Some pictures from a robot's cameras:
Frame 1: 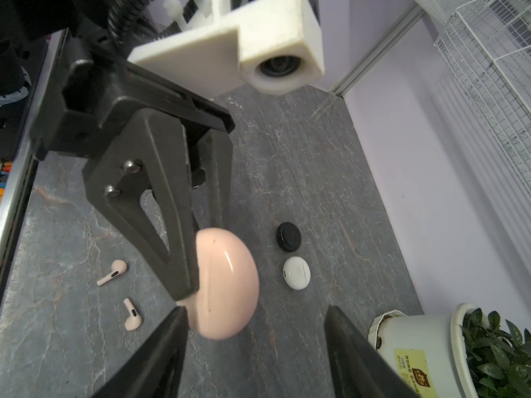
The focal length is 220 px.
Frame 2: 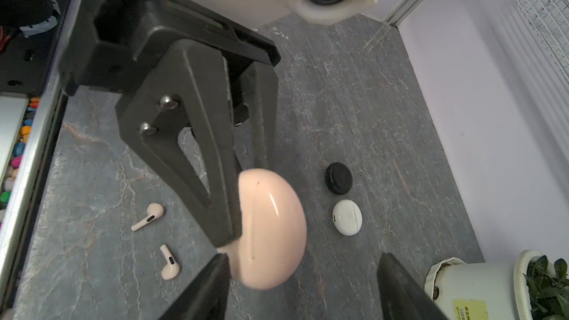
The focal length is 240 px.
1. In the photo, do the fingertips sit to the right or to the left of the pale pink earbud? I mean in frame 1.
right
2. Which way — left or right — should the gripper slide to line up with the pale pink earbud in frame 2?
left
